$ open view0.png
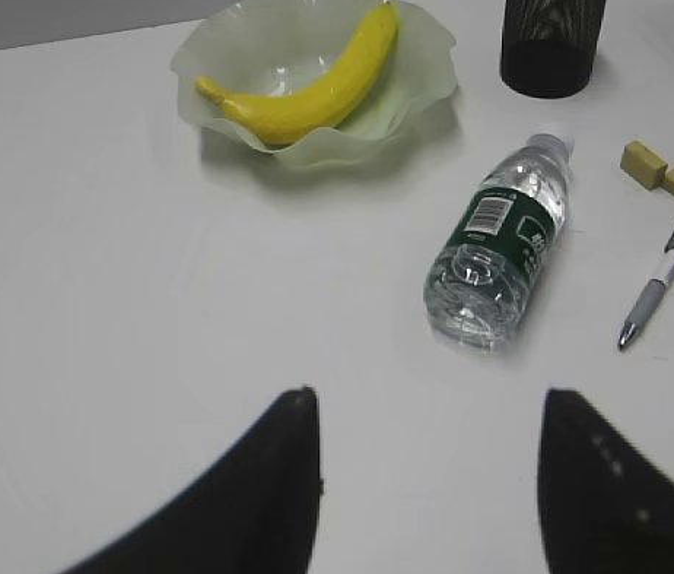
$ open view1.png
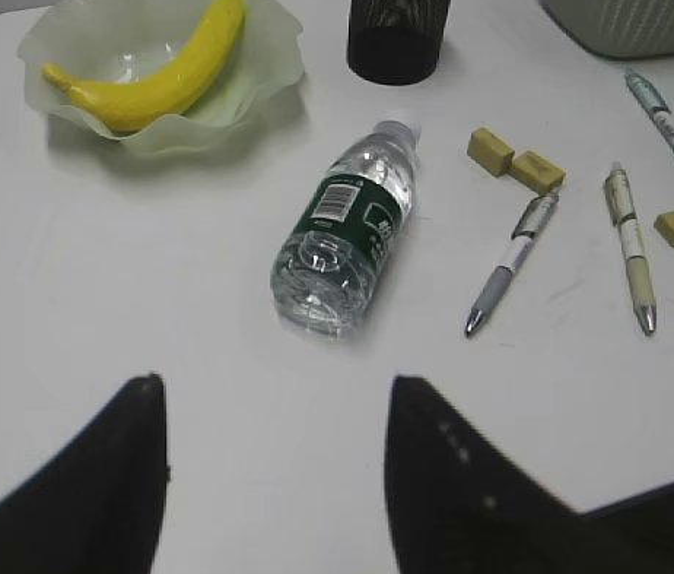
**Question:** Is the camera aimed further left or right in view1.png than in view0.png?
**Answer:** right

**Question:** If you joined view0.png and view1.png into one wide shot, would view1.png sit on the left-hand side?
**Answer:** no

